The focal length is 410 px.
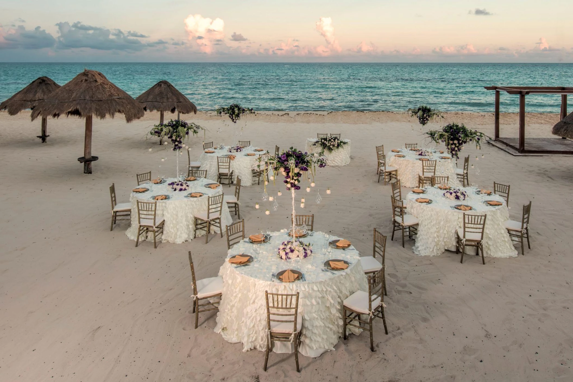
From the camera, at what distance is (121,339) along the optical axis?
6.30 m

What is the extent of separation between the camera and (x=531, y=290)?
767 centimetres

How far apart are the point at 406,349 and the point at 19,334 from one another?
5977 millimetres

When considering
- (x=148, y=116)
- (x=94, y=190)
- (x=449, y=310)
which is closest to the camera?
(x=449, y=310)

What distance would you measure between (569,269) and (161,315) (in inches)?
319

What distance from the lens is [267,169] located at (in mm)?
6809

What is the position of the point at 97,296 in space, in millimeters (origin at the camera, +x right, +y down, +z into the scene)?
(-3464, 1942, 7492)

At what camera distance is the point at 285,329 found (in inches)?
223

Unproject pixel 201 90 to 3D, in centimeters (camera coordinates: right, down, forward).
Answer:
(-1294, -1534, 6256)

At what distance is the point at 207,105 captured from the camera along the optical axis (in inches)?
1804

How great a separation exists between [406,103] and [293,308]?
1819 inches

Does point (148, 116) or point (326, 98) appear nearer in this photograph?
point (148, 116)

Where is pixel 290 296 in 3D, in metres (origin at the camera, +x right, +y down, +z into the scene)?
(0.06, 1.49, 5.78)

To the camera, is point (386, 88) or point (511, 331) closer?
point (511, 331)

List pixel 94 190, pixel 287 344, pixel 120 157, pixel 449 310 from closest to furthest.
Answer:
pixel 287 344
pixel 449 310
pixel 94 190
pixel 120 157

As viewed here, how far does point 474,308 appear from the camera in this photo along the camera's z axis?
7.14m

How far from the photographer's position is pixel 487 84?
7381cm

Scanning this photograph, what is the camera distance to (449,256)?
916 cm

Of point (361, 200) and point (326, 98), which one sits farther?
point (326, 98)

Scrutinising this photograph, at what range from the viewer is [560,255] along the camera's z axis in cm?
904

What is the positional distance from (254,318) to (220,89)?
6035cm

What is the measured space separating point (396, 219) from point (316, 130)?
666 inches

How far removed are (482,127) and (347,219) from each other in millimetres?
20819
